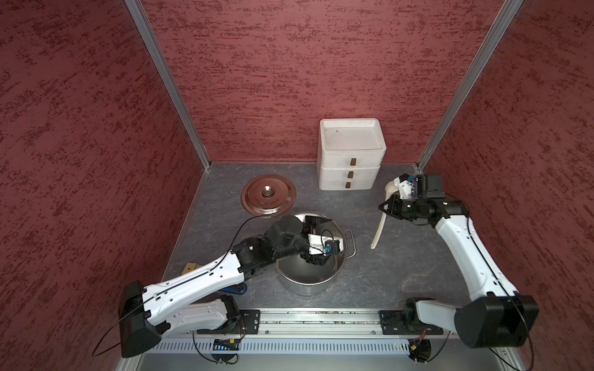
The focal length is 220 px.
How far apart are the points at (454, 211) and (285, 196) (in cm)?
71.1
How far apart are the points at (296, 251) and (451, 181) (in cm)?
85.2
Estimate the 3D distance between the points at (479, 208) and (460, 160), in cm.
22.5
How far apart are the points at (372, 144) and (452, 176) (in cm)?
41.5
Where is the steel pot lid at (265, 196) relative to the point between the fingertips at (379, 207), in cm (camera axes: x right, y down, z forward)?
-45.6, -2.5, 28.0
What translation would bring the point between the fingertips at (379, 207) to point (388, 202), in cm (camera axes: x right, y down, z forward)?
1.5, -2.1, -4.3
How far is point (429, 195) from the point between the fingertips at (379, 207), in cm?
21.5
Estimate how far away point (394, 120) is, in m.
1.058
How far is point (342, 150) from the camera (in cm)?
94.1
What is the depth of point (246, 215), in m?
1.022
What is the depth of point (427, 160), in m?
1.222
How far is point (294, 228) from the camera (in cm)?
50.8
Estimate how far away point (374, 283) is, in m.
0.842
